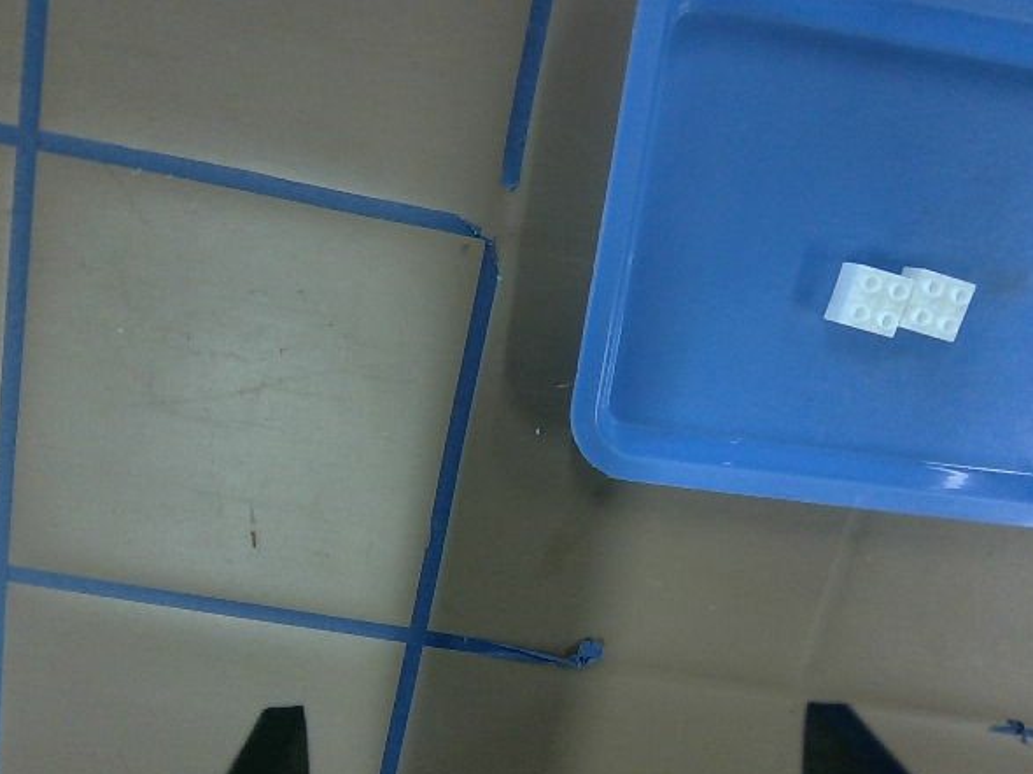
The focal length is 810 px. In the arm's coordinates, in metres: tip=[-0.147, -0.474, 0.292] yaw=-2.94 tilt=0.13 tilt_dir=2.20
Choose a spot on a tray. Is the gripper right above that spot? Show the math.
Tray: pixel (755, 468)
Going straight down, the gripper lands at: (489, 405)
Gap right in the picture ≈ 0.143 m
Gap up in the picture ≈ -0.032 m
Picture right, in the arm's axes = (cos(yaw), sin(yaw)) = (cos(-2.94), sin(-2.94)) = (-0.980, -0.200)
Picture up, in the arm's axes = (-sin(yaw), cos(yaw)) = (0.200, -0.980)
Move = gap right × picture right + gap up × picture up = 0.143 × (-0.980, -0.200) + (-0.032) × (0.200, -0.980) = (-0.147, 0.003) m
Goal = tip + move = (-0.147, -0.474) + (-0.147, 0.003) = (-0.294, -0.471) m
Distance to move = √((-0.147)² + 0.003²) = 0.147 m
Lined up (within 0.02 m)? 0.147 ≥ 0.02, so no
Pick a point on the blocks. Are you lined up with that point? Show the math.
Blocks: pixel (899, 298)
Going straight down, the gripper lands at: (489, 405)
Gap right in the picture ≈ 0.216 m
Gap up in the picture ≈ 0.058 m
Picture right, in the arm's axes = (cos(yaw), sin(yaw)) = (cos(-2.94), sin(-2.94)) = (-0.980, -0.200)
Picture up, in the arm's axes = (-sin(yaw), cos(yaw)) = (0.200, -0.980)
Move = gap right × picture right + gap up × picture up = 0.216 × (-0.980, -0.200) + 0.058 × (0.200, -0.980) = (-0.200, -0.100) m
Goal = tip + move = (-0.147, -0.474) + (-0.200, -0.100) = (-0.347, -0.574) m
Distance to move = √((-0.200)² + (-0.100)²) = 0.224 m
Lined up (within 0.02 m)? 0.224 ≥ 0.02, so no
